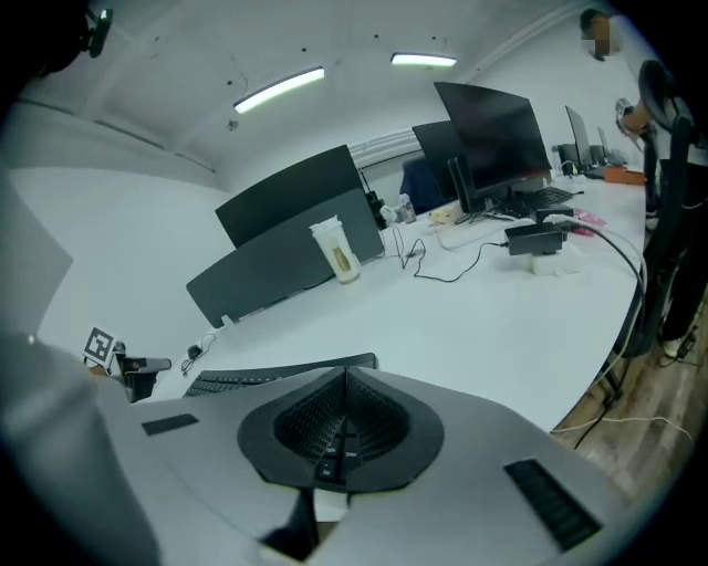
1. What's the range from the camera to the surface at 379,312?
30.8 centimetres from the camera.
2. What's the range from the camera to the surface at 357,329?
29.0 centimetres from the camera.
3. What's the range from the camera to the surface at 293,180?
58.9 centimetres from the camera.
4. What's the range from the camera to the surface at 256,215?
61.0 centimetres from the camera.
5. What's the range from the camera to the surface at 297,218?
51.6 centimetres from the camera.
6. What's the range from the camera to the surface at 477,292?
23.3 centimetres from the camera.
